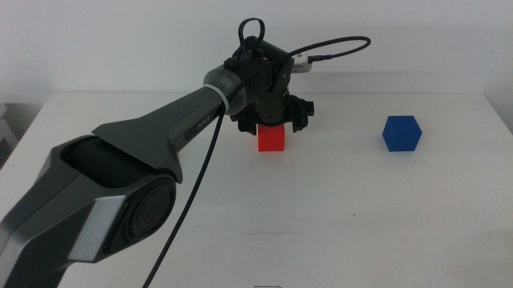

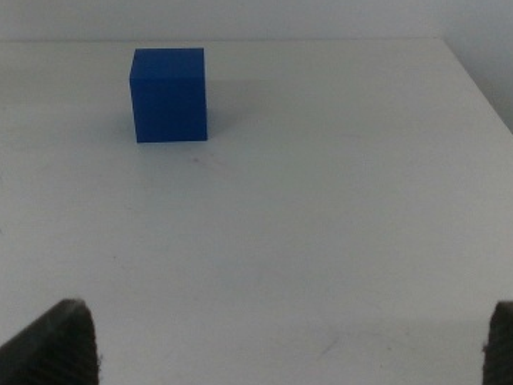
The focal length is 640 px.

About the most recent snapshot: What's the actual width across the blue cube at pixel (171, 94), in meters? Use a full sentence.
Measured across, the blue cube at pixel (171, 94) comes to 0.051 metres.
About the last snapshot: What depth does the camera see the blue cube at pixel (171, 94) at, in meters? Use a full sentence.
The distance between the lens and the blue cube at pixel (171, 94) is 0.449 metres.
